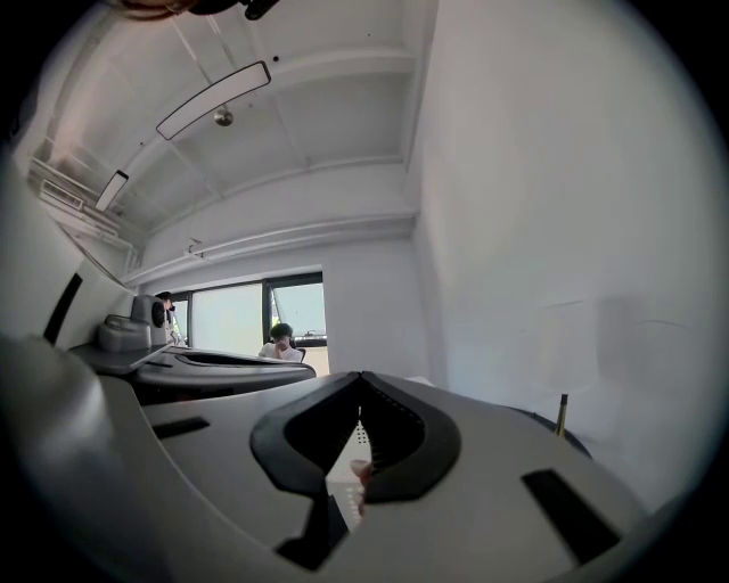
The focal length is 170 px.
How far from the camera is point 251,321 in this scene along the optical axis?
207.3 cm

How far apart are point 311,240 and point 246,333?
5.153 ft

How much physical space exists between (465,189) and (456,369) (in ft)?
3.49

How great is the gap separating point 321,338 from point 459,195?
1.86 metres

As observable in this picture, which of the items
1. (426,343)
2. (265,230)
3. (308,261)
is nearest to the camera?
(265,230)

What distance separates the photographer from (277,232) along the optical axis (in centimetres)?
144.8

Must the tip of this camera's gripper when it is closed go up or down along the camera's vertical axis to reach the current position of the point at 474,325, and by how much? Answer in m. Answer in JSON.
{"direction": "down", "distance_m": 0.133}

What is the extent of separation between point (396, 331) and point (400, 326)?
0.221ft

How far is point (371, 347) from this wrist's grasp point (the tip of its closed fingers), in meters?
1.68

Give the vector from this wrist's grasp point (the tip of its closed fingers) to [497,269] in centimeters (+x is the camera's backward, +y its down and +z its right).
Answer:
(-47.6, -13.1, 52.9)

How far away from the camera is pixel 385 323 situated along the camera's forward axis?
1715 mm

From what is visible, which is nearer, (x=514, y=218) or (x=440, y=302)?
(x=514, y=218)

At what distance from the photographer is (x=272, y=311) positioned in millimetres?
2148

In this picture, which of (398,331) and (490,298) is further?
(398,331)

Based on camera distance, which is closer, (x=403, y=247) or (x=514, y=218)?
(x=514, y=218)

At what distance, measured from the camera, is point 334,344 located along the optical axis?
1.71 meters

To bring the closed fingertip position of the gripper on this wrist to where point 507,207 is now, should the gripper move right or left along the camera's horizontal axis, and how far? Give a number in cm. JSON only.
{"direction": "right", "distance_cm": 50.0}

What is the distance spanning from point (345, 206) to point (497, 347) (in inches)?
73.36

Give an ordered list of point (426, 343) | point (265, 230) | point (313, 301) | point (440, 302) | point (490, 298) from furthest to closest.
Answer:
1. point (313, 301)
2. point (426, 343)
3. point (265, 230)
4. point (440, 302)
5. point (490, 298)

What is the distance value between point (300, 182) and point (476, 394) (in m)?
2.68

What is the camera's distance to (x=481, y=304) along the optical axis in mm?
716

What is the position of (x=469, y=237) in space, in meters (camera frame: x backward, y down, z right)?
(-0.742, -0.250, 0.507)

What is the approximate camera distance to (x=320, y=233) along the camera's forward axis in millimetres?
1579

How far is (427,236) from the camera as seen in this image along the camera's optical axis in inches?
51.38

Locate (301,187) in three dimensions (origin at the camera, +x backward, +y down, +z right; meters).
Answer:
(-1.915, -1.282, -0.805)

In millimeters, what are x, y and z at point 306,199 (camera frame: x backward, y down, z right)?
(-1873, -1069, -697)

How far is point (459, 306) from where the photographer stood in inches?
36.70
